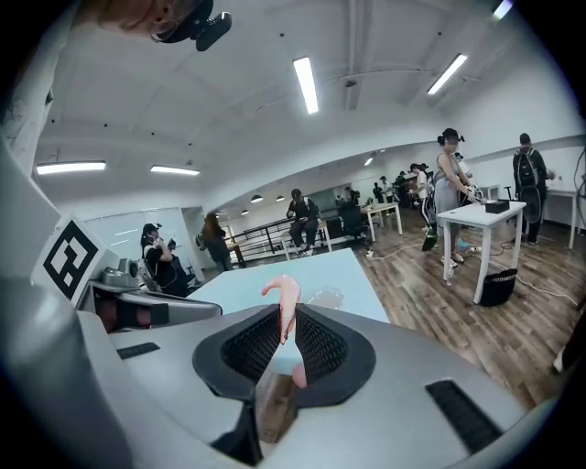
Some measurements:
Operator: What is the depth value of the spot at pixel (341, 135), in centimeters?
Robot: 269.3 cm
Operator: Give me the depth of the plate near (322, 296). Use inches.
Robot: 19.6 in
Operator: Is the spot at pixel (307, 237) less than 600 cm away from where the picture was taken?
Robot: Yep
